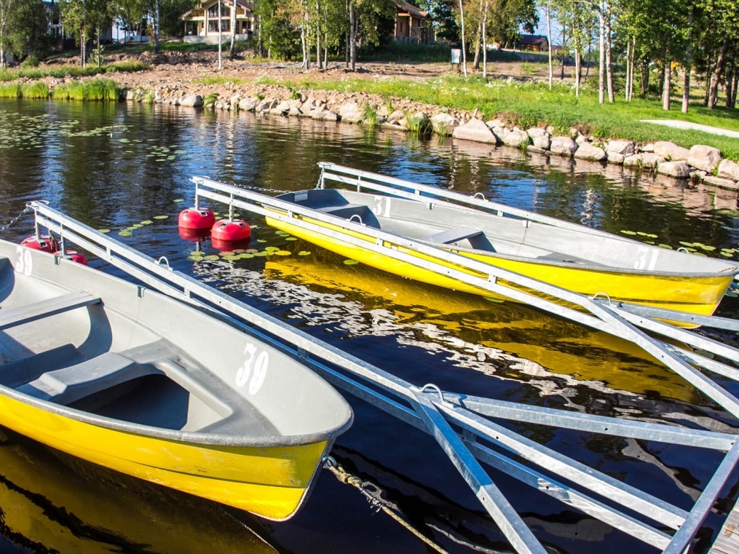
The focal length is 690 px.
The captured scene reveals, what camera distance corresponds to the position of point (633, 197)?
22.7 metres

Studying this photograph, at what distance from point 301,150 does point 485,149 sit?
27.6 feet

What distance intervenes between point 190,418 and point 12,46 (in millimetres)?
74044

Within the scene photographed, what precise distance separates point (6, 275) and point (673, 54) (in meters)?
36.0

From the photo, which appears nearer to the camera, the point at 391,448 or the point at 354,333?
the point at 391,448

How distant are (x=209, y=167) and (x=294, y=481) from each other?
1996cm

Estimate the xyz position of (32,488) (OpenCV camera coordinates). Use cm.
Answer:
(-340, 214, 670)

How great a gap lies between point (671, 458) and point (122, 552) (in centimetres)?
599

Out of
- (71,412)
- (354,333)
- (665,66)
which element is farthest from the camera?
(665,66)

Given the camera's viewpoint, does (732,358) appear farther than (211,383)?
Yes

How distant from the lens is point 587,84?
47.4 m

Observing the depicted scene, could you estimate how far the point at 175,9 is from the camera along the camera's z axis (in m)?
75.9

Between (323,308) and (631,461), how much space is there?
223 inches

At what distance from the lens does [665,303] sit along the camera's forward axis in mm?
10899

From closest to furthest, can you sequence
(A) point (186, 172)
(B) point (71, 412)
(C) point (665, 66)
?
(B) point (71, 412)
(A) point (186, 172)
(C) point (665, 66)

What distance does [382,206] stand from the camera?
1557 centimetres

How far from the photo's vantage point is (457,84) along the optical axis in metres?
43.1

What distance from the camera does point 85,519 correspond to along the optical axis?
6325mm

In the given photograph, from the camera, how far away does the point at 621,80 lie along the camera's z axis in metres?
49.6

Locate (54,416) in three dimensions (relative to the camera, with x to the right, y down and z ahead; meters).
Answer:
(-2.88, 1.27, 6.11)

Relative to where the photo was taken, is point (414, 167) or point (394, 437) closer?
point (394, 437)

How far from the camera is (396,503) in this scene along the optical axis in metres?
6.81

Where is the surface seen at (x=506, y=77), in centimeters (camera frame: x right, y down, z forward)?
(984, -1444, 5158)
